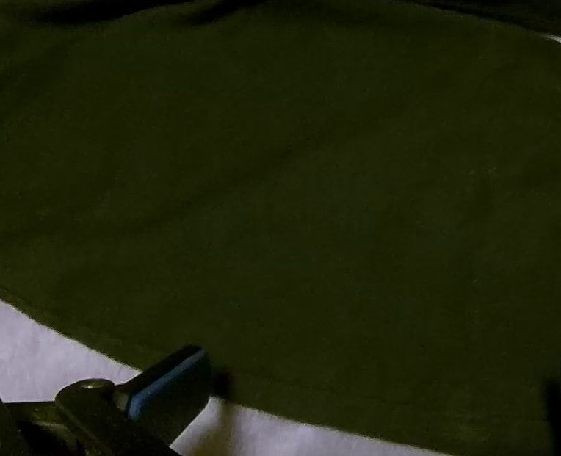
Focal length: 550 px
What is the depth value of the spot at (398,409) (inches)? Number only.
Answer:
6.7
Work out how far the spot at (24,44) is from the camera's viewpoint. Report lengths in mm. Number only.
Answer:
295
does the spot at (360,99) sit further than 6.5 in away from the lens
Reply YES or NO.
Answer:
YES
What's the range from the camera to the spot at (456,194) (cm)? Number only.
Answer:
21.4
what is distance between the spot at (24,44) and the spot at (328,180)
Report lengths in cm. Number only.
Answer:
21.2
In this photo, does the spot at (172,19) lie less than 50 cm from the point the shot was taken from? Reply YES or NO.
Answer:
YES
